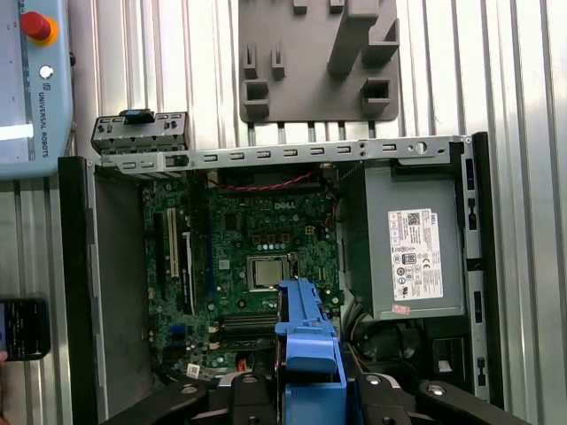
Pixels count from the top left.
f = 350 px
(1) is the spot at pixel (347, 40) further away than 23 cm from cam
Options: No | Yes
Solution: Yes
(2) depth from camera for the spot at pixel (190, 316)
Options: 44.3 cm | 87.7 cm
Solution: 44.3 cm
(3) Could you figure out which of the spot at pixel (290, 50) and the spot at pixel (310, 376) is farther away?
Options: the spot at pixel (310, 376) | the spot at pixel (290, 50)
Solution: the spot at pixel (290, 50)
